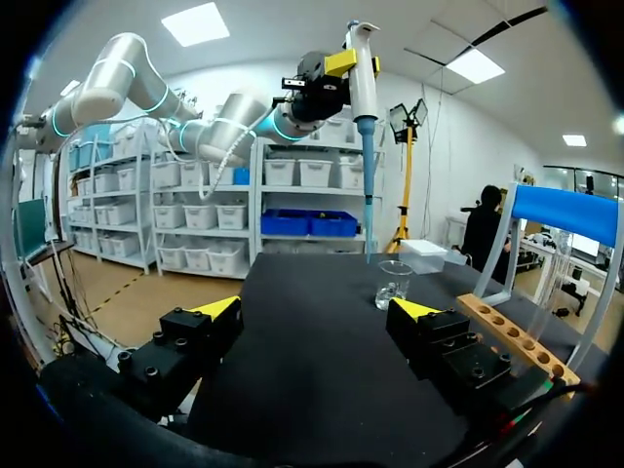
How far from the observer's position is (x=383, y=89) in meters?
2.087

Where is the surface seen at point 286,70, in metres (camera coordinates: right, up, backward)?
(-0.365, 1.913, -1.956)

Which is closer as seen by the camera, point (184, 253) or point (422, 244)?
point (422, 244)

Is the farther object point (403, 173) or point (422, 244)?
point (403, 173)

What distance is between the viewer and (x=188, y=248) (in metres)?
1.766

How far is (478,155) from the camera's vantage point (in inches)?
92.62

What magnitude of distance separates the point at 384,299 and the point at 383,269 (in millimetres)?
58

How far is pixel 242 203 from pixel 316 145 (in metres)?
1.013

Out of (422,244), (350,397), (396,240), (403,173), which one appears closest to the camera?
(350,397)

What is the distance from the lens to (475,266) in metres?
1.278

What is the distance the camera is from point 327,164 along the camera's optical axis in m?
1.719

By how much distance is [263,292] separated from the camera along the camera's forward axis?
1.326 ft

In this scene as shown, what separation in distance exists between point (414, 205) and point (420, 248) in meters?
2.111

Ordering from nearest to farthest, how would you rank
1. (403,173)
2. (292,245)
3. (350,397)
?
(350,397)
(292,245)
(403,173)

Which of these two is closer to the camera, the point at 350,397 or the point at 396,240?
the point at 350,397

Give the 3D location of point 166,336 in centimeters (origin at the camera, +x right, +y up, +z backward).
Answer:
(-6.5, -4.7, -6.2)

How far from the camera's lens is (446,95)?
7.027ft

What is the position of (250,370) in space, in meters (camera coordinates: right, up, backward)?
(-0.081, -0.176, -0.200)

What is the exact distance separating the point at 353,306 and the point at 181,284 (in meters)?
1.991

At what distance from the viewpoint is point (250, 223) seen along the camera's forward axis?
1.764 meters

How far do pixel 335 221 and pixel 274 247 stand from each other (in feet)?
2.384

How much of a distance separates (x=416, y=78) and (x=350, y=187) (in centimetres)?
201.3

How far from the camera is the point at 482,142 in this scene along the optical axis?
2317 millimetres
